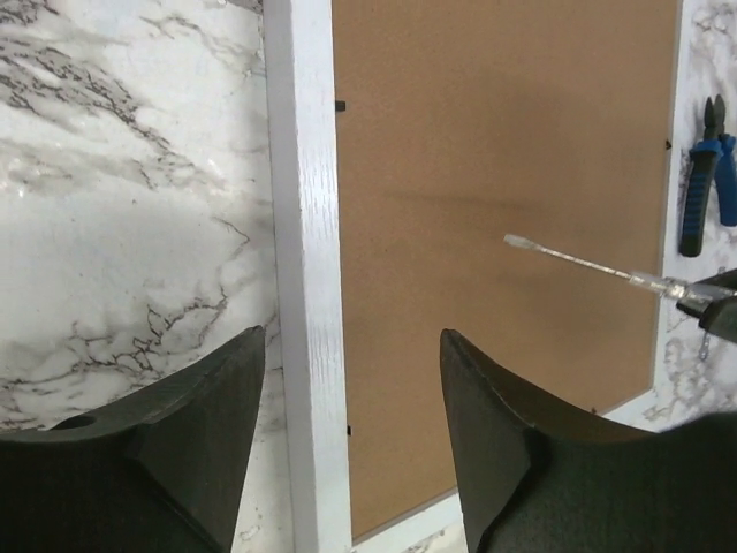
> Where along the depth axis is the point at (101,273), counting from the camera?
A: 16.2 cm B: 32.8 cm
A
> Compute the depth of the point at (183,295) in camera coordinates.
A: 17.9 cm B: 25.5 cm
A
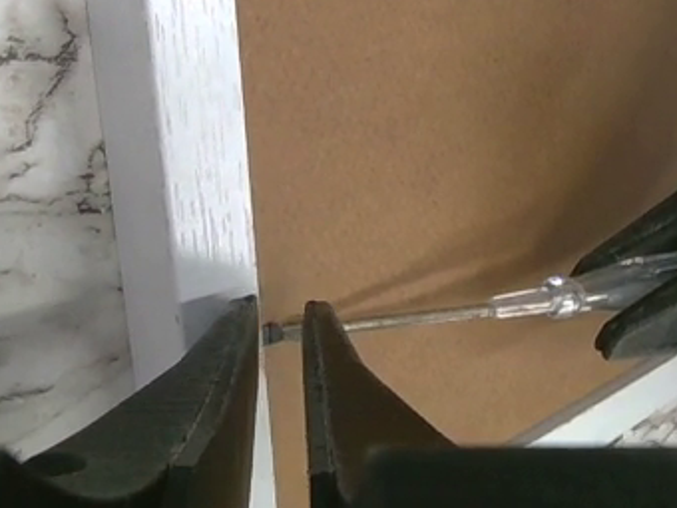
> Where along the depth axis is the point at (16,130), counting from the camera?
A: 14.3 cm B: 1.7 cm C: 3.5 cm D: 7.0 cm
A
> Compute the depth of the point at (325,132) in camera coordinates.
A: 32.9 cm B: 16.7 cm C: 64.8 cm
B
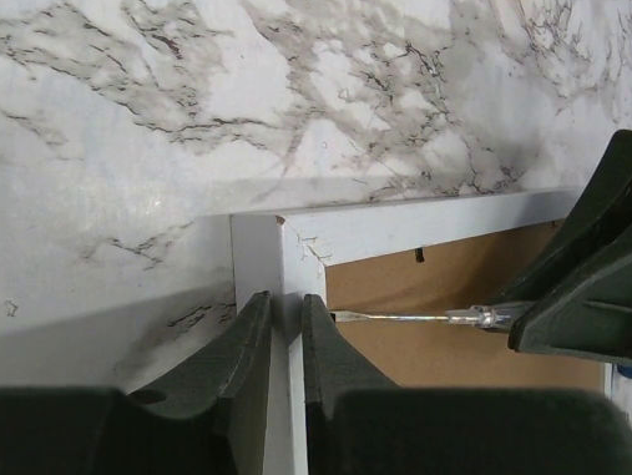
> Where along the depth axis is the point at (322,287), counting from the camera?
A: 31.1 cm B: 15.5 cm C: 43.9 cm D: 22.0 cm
B
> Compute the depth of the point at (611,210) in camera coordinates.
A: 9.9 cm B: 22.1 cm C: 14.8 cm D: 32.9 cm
B
